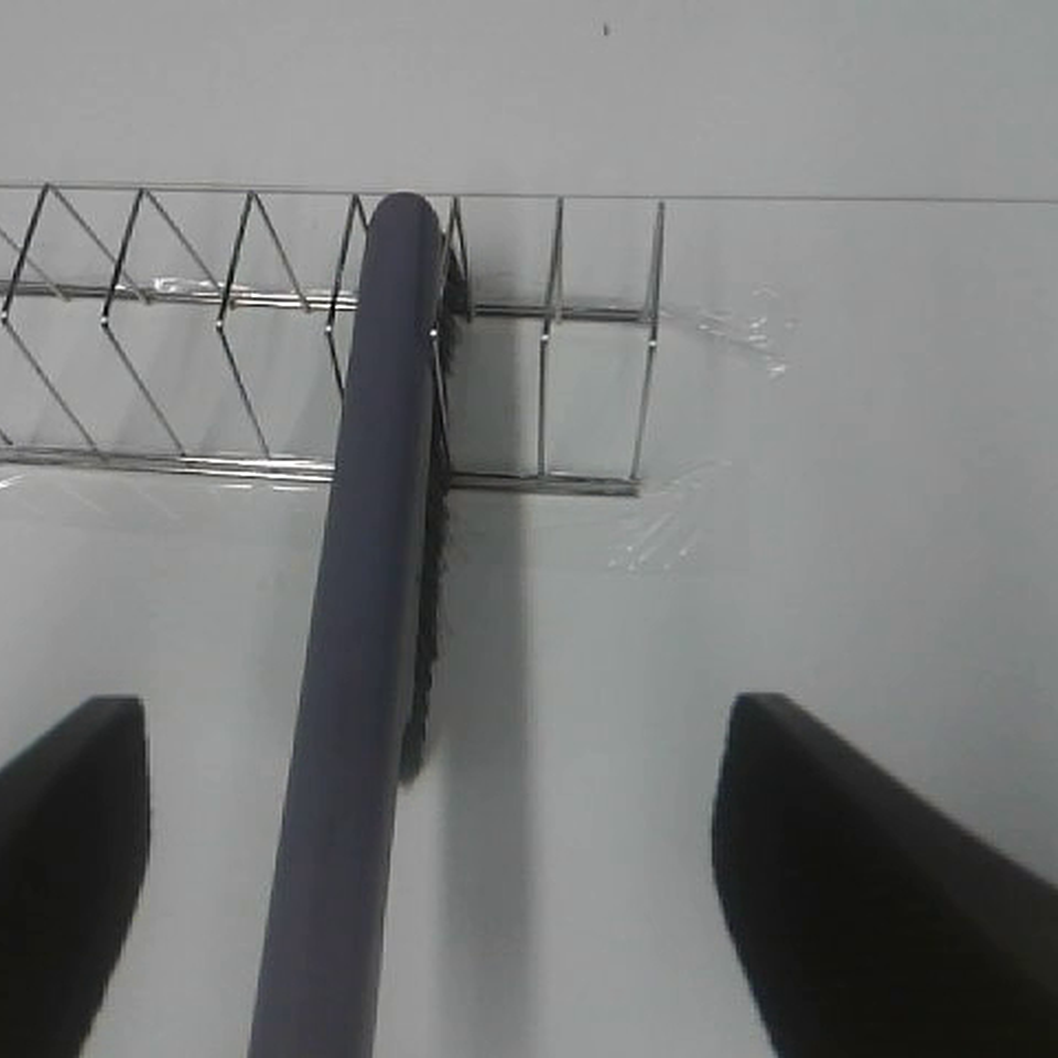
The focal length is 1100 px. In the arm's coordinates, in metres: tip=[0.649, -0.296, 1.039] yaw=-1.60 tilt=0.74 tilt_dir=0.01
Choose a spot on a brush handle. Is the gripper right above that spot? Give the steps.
Brush handle: pixel (366, 660)
Where the gripper would land: (446, 885)
Offset right in the picture ≈ -0.021 m
Offset up in the picture ≈ 0.054 m
Picture right, in the arm's axes = (cos(yaw), sin(yaw)) = (cos(-1.60), sin(-1.60)) = (-0.029, -1.000)
Picture up, in the arm's axes = (-sin(yaw), cos(yaw)) = (1.000, -0.029)
Move = offset right × picture right + offset up × picture up = -0.021 × (-0.029, -1.000) + 0.054 × (1.000, -0.029) = (0.055, 0.019) m
New position = tip + move = (0.649, -0.296) + (0.055, 0.019) = (0.704, -0.277) m
Length of the move = √(0.055² + 0.019²) = 0.058 m
Lined up (within 0.02 m)? 0.058 ≥ 0.02, so no
